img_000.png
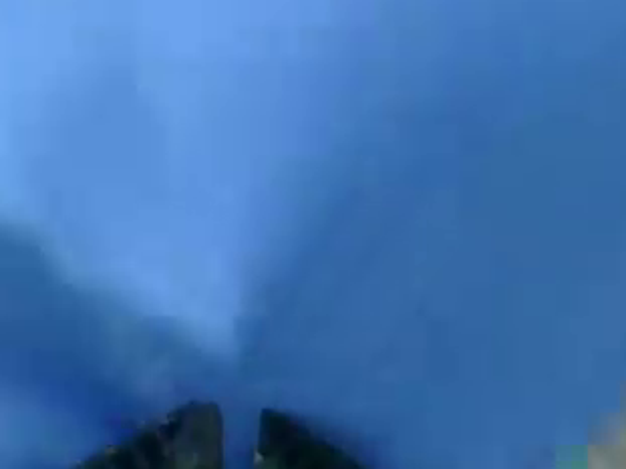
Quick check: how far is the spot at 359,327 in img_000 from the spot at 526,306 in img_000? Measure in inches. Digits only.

0.9

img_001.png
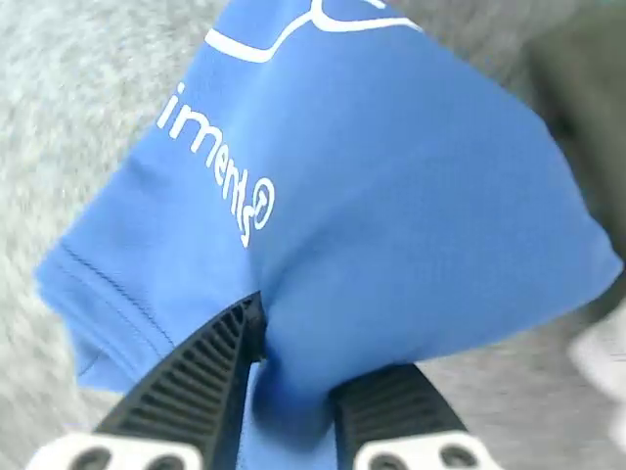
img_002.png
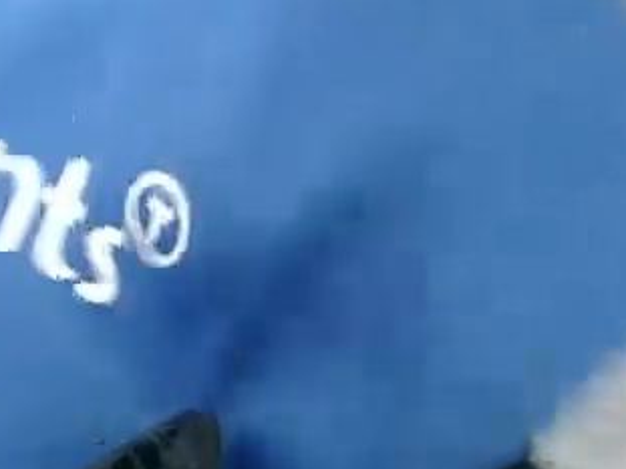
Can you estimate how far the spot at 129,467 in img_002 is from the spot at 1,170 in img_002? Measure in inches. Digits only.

2.7

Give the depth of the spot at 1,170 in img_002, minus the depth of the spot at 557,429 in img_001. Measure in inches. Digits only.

-1.7

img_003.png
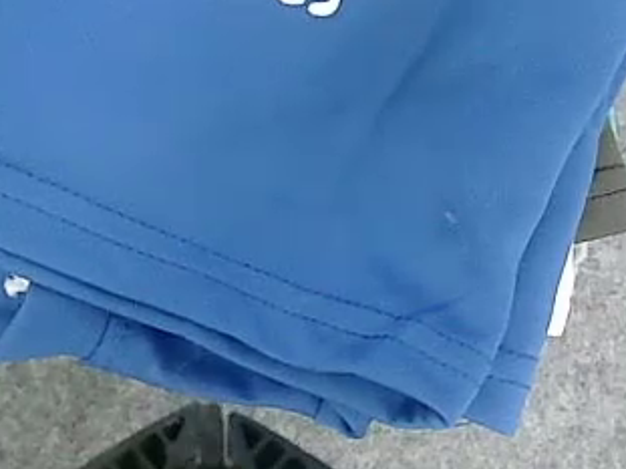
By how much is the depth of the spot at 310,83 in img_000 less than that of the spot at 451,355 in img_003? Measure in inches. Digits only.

3.2

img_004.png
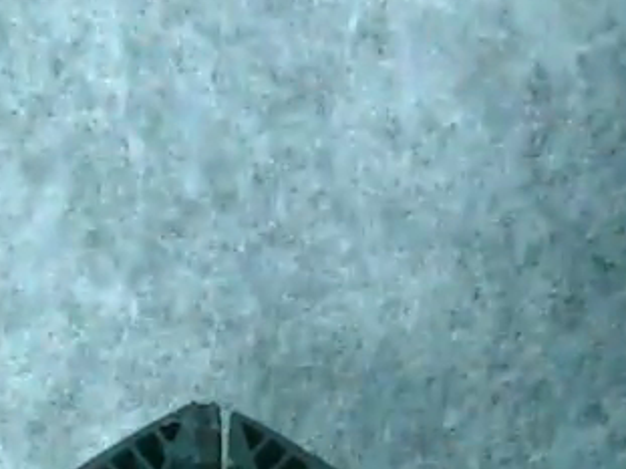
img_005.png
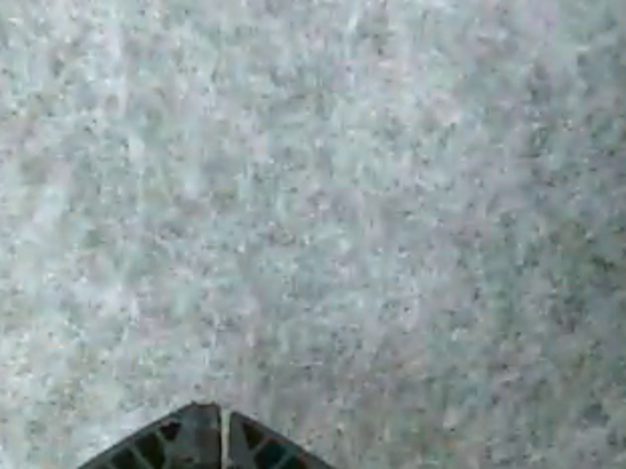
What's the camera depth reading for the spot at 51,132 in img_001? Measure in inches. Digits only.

7.9

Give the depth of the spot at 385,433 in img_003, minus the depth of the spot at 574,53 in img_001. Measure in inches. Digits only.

5.8

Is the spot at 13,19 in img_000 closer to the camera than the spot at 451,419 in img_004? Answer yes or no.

Yes

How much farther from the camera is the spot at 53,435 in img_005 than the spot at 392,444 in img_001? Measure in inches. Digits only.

2.3

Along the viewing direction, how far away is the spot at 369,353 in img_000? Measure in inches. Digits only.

5.3

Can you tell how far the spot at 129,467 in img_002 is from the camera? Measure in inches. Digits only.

4.6

